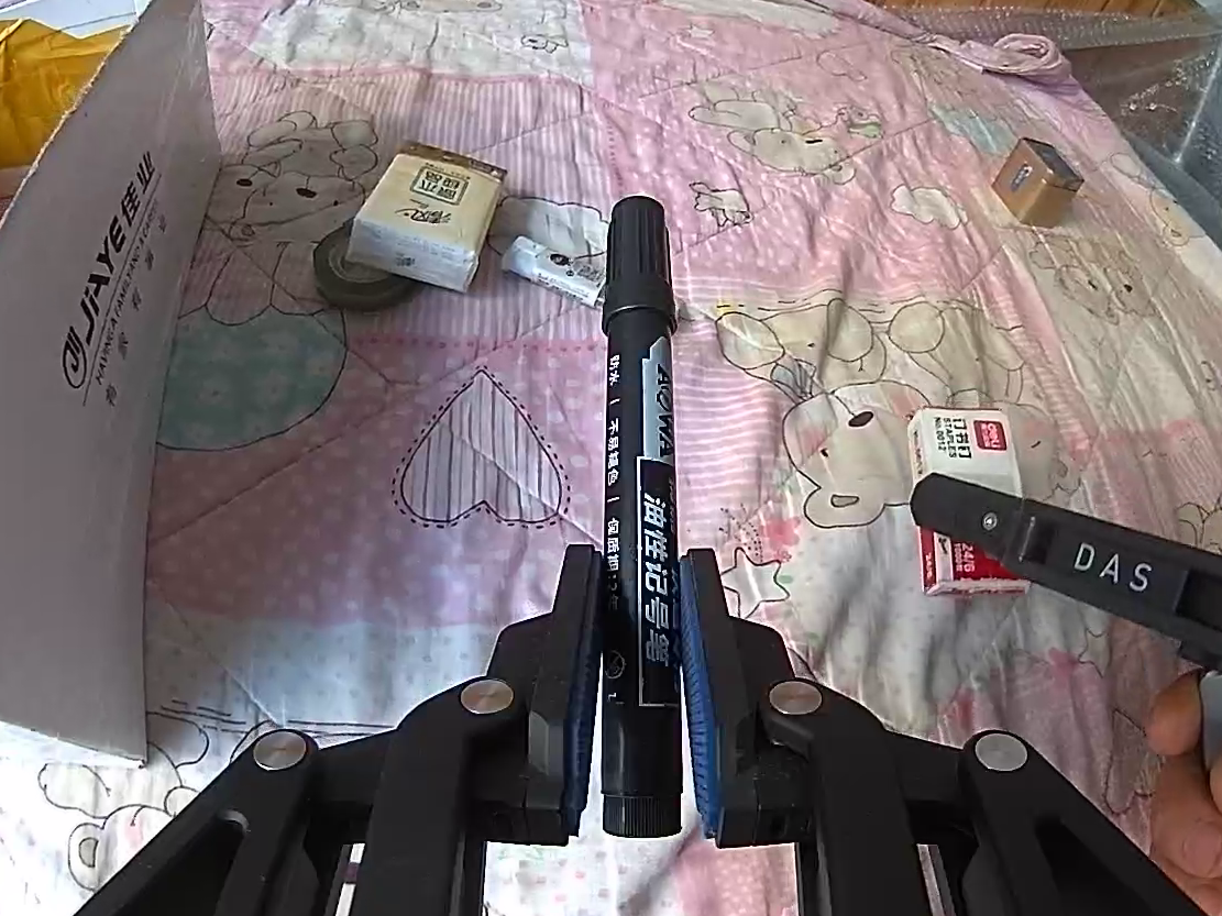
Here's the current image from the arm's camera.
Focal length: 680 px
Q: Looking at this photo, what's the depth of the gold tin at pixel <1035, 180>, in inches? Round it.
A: 17 inches.
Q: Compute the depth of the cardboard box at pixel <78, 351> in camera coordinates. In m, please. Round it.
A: 0.15 meters.
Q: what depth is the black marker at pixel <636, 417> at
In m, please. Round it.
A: 0.13 meters.
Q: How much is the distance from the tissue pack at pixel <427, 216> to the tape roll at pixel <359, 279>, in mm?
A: 41 millimeters.
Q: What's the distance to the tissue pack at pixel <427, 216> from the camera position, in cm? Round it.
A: 27 centimeters.
